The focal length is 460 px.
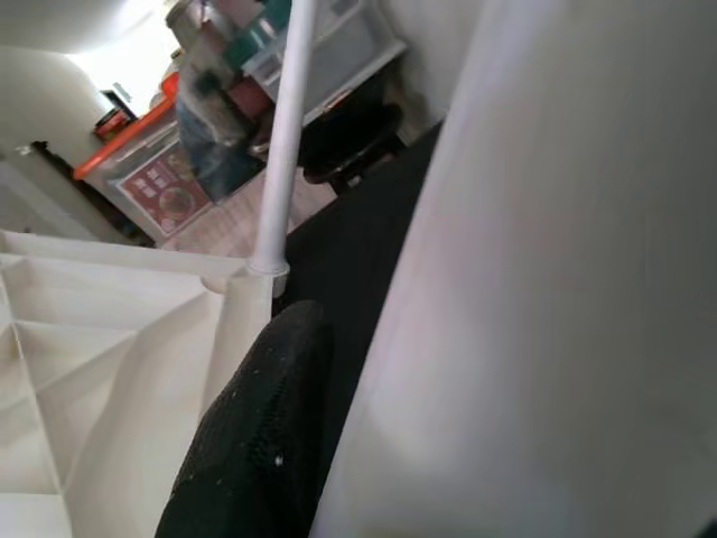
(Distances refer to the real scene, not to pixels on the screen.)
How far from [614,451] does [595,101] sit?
0.160ft

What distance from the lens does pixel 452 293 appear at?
0.069 metres

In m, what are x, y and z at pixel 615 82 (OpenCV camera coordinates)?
(0.034, -0.024, 0.060)

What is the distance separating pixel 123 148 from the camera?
43.42 inches

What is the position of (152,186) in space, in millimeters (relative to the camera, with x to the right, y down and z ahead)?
(-519, -196, 1140)

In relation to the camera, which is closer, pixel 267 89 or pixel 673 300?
pixel 673 300

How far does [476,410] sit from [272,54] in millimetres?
852

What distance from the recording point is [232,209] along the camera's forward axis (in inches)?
45.58

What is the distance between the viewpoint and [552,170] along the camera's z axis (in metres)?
0.063

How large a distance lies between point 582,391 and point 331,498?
0.127 feet

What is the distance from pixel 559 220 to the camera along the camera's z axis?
0.204ft

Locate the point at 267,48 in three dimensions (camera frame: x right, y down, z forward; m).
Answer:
(-0.164, -0.381, 0.803)

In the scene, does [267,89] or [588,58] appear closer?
[588,58]

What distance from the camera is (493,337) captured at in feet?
0.210

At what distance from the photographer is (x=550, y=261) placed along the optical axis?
2.77 inches

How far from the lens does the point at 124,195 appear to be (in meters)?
1.144

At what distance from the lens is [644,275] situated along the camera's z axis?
65 millimetres

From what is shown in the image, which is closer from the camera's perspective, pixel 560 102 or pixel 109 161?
pixel 560 102

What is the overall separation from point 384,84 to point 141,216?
71.3cm

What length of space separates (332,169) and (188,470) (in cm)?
85.4
